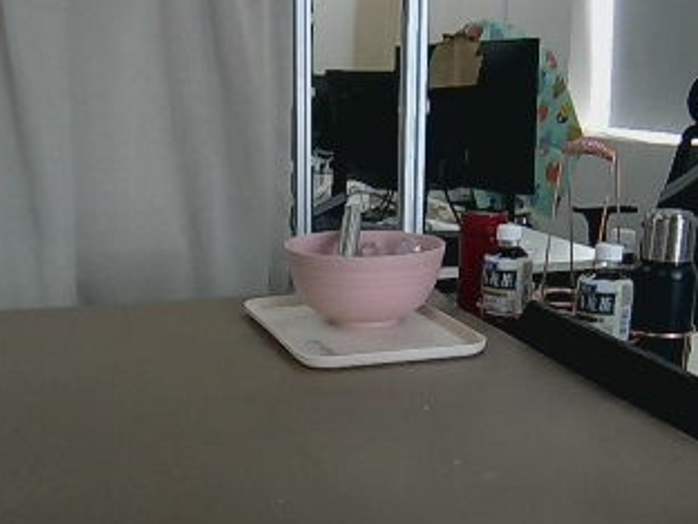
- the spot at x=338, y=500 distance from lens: 29.2 in
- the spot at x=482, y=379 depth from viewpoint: 40.9 in
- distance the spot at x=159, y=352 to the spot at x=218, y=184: 36.8 in
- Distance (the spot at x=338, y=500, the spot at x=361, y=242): 25.5 in
